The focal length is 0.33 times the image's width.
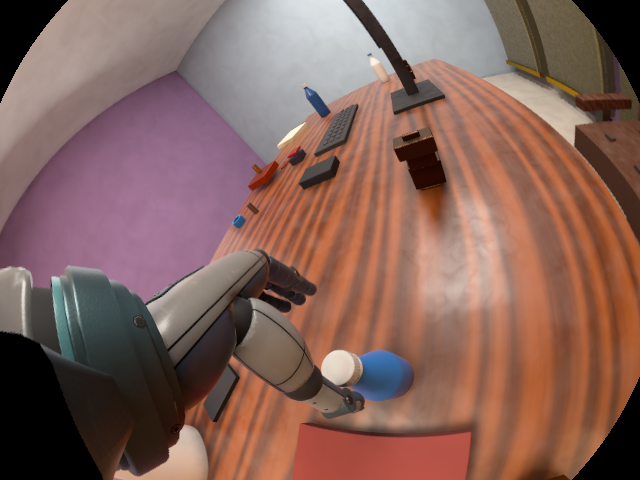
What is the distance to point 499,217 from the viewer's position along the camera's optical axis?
0.220 m

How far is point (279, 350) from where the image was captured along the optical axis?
0.074 meters

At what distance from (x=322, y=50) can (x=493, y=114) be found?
3188 mm

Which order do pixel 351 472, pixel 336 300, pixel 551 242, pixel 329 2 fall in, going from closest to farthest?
pixel 351 472 < pixel 551 242 < pixel 336 300 < pixel 329 2

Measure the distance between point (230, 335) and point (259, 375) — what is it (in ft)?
0.089

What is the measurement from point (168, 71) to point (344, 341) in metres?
5.064

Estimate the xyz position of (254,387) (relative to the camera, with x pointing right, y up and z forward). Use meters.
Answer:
(-0.115, -0.258, 0.292)

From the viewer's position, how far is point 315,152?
756mm

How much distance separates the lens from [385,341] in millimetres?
232

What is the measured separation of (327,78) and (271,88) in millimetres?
1008

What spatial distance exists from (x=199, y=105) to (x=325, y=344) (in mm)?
4673

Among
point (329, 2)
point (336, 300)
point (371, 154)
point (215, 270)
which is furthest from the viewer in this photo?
point (329, 2)

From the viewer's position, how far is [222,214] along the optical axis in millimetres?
3375

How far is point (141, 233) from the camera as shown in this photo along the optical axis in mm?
2199

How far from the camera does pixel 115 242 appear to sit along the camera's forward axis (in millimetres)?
1857

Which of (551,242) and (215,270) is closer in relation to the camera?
(215,270)

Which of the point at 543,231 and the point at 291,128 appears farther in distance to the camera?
the point at 291,128

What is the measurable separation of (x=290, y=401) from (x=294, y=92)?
12.634 feet

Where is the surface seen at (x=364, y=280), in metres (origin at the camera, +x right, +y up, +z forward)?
(0.068, -0.062, 0.310)

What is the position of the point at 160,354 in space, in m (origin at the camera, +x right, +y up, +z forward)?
(-0.041, -0.029, 0.037)

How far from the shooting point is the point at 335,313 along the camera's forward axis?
0.303 m

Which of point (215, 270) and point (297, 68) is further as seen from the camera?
point (297, 68)

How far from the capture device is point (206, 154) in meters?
3.217
